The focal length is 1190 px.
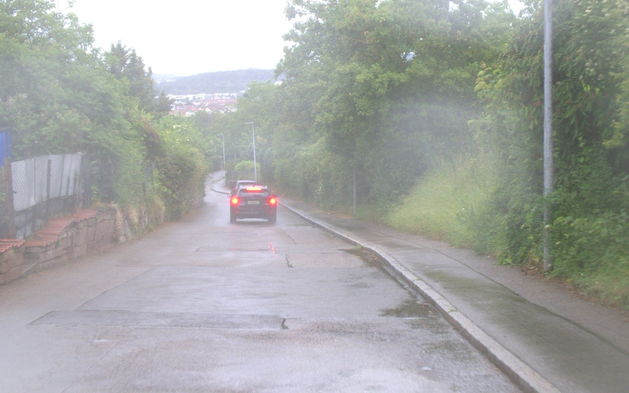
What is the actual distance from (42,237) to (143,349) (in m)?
9.69

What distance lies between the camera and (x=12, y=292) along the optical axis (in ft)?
50.8

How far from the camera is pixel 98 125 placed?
26172 millimetres

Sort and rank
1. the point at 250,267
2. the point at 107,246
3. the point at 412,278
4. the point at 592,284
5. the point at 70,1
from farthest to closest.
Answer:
the point at 70,1
the point at 107,246
the point at 250,267
the point at 412,278
the point at 592,284

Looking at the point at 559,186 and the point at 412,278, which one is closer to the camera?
the point at 559,186

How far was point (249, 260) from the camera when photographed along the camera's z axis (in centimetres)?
2314

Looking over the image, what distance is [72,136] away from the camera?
85.3 feet

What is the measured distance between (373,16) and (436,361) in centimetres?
2591

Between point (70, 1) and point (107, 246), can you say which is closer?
point (107, 246)

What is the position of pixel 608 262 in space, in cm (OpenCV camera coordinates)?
(332, 74, 1342)

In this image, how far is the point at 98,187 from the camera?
24.6 metres

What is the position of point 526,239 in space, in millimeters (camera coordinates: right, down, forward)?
(3161, 646, 17724)

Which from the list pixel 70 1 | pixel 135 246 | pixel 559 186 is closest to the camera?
pixel 559 186

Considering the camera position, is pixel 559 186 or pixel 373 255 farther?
pixel 373 255

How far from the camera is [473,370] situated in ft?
31.5

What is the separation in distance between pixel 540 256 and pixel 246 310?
5506 millimetres

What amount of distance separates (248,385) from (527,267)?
350 inches

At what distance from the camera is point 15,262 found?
16.2m

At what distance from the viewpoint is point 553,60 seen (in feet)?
50.4

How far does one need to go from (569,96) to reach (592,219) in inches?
64.0

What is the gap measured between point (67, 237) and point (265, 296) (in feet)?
18.8

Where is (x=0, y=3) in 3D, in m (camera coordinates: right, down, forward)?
(-10.82, -6.62, 40.78)

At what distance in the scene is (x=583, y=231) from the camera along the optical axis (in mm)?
15097
